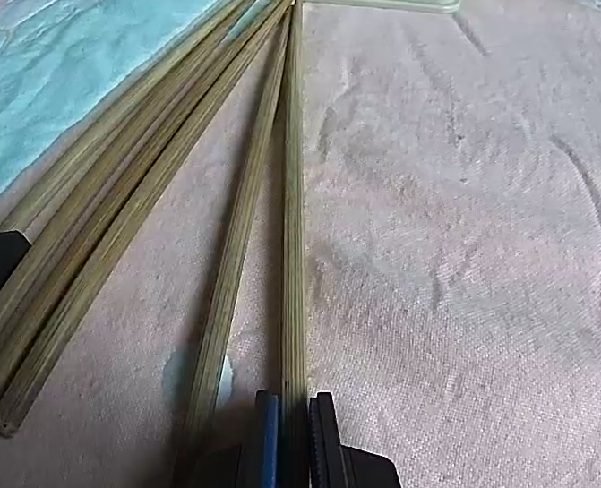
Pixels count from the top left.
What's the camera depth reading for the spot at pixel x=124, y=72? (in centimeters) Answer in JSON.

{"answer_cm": 22.9}

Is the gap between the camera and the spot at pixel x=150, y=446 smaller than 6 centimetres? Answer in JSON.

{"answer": false}

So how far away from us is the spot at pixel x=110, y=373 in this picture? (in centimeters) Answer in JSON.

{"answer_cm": 13.5}

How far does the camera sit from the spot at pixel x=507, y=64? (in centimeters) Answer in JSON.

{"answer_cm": 22.6}

